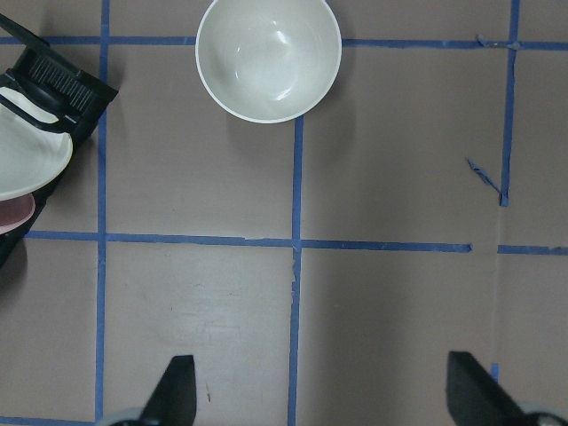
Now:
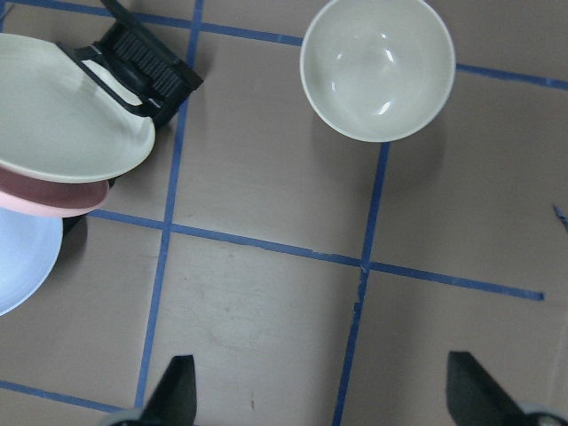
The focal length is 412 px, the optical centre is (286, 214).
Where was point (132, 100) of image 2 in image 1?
[48, 119]
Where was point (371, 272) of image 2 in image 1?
[303, 249]
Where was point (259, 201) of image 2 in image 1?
[186, 198]
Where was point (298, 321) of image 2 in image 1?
[242, 309]
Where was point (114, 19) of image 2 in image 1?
[23, 46]
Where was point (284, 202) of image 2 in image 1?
[210, 196]
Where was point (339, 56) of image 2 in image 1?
[238, 48]
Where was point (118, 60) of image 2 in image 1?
[33, 84]
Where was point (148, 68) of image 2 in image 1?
[64, 87]
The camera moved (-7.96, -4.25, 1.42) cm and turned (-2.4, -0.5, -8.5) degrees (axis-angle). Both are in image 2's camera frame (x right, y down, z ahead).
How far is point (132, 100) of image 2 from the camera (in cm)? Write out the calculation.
Same point in image 1: (48, 119)
Lens distortion: small
Without the rotation = (48, 119) rotated by (2.4, 0.5, 8.5) degrees = (68, 67)
Disparity in x = 68 - 132 = -64 px
Pixels from centre = 68 - 286 = -218 px
Depth = (focal length * move right - pixels from centre * move ahead) / disparity = (412 * (-7.96) - (-218) * 1.42) / (-64) = (-3279.52 - (-309.56)) / (-64) = -2969.96 / (-64) = 46.4 cm
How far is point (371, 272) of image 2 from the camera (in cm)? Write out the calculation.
Same point in image 1: (303, 249)
Lens distortion: small
Without the rotation = (303, 249) rotated by (2.4, 0.5, 8.5) degrees = (302, 234)
Disparity in x = 302 - 371 = -69 px
Pixels from centre = 302 - 286 = 16 px
Depth = (focal length * move right - pixels from centre * move ahead) / disparity = (412 * (-7.96) - 16 * 1.42) / (-69) = (-3279.52 - 22.72) / (-69) = -3302.24 / (-69) = 47.9 cm
